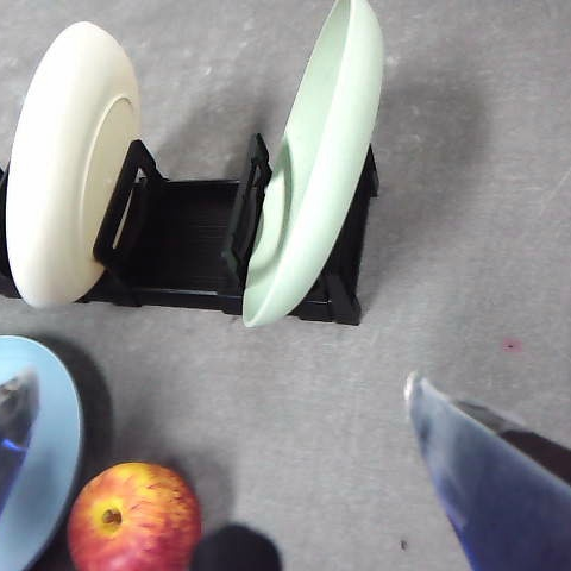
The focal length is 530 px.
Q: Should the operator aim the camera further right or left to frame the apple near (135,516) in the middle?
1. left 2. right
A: 1.
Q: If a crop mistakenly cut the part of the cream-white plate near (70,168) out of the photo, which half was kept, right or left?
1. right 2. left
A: 1.
